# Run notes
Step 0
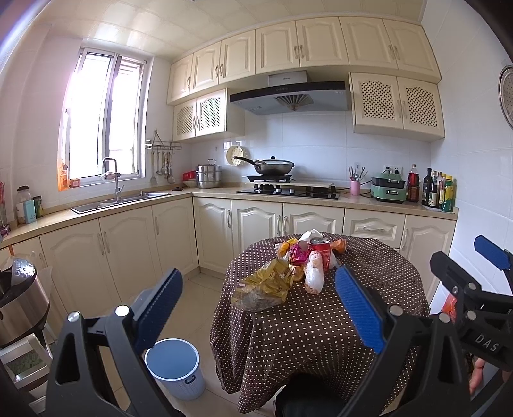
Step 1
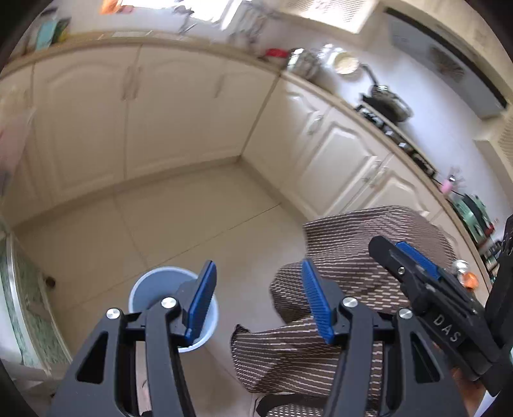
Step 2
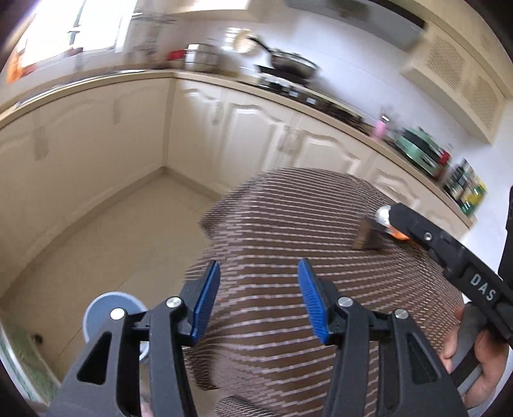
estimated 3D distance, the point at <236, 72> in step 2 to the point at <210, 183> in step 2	94.8cm
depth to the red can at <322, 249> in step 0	46.3cm
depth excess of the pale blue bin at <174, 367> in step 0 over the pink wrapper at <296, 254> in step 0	21.1cm
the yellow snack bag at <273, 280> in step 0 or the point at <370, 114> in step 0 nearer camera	the yellow snack bag at <273, 280> in step 0
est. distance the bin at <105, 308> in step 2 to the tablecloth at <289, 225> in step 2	66.6cm
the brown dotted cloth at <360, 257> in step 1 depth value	30.5cm
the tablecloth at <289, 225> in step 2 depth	26.6cm
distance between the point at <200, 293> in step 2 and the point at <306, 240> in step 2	18.6cm
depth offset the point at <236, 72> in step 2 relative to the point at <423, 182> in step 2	57.3cm
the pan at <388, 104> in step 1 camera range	85.1cm
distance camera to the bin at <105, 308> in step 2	46.5cm
